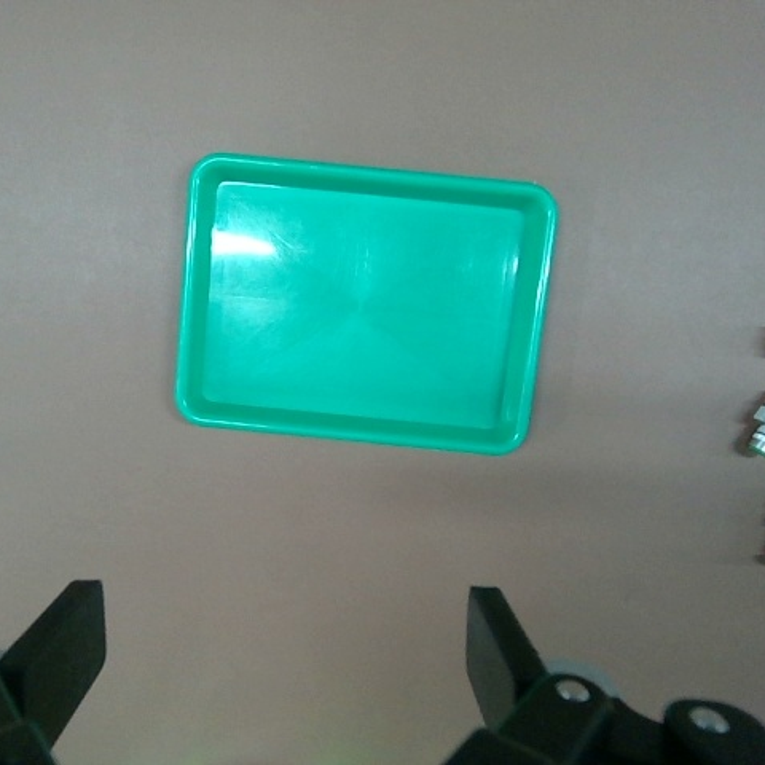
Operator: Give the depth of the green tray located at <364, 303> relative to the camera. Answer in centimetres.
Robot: 59.6
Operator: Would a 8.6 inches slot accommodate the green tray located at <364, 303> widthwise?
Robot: Nope.
